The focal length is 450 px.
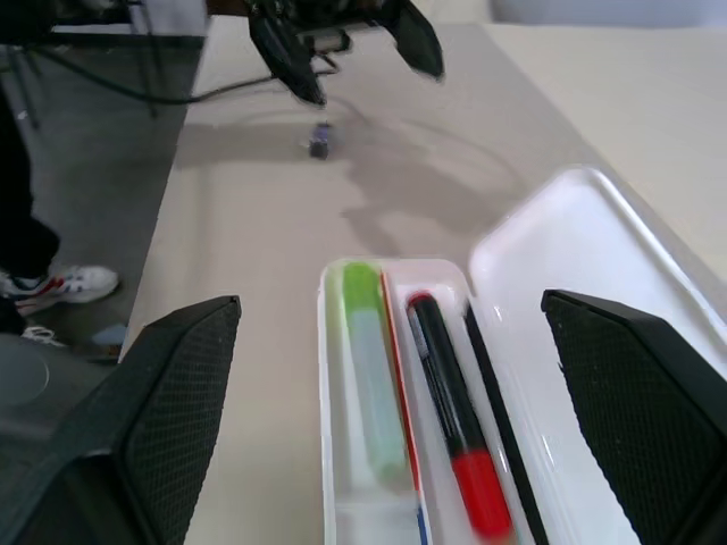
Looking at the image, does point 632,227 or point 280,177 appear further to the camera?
point 280,177

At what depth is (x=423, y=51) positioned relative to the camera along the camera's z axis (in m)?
0.274

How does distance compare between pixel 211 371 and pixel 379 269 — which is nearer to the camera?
pixel 211 371

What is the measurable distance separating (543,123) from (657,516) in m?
0.468

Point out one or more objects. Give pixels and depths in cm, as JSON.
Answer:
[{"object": "case", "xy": [342, 501], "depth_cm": 20.4}, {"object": "red marker", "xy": [453, 419], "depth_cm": 21.0}]

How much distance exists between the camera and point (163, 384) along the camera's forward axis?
63 millimetres

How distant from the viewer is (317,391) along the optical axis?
24.6cm

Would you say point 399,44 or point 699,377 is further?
point 399,44

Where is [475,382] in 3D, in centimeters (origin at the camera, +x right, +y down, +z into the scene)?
(6.5, 6.0, 24.4)

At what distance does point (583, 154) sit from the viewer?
43.0 cm

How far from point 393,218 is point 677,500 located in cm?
29.4

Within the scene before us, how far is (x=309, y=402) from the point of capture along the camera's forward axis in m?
0.240

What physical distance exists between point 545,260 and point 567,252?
0.50 inches

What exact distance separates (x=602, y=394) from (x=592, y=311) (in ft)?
0.050

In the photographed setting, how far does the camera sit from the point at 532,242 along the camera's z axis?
257 mm

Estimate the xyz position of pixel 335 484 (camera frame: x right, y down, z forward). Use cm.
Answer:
(-1.0, 10.0, 20.9)

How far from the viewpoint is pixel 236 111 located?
17.35 inches

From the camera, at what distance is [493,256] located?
0.890ft
